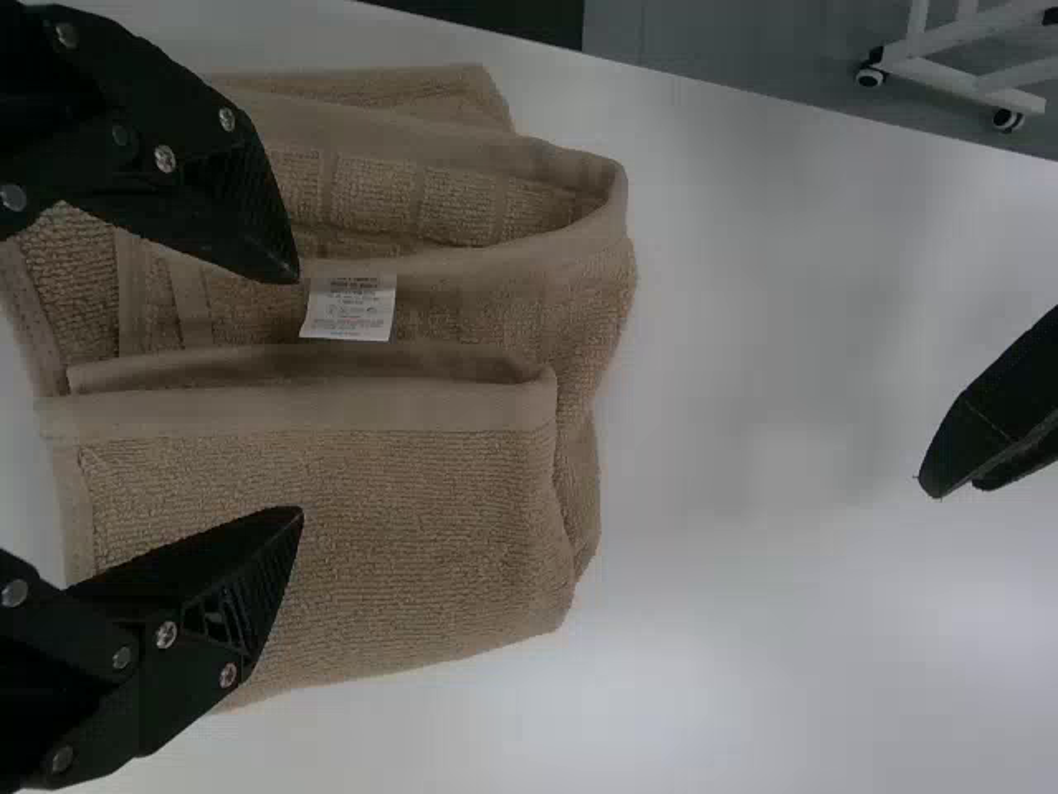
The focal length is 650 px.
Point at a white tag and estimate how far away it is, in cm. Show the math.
Position in the image: (351, 306)
Opposite edges: (307, 304), (393, 308)
Span in pixels = sqrt((393 - 307)^2 + (308 - 304)^2) = 86 px
Real span: about 2.9 cm
Depth = focal length * real span / span in pixels = 650 * 2.9 / 86 = 21.9 cm
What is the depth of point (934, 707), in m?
0.45
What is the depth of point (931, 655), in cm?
43.4
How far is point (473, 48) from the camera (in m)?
0.26
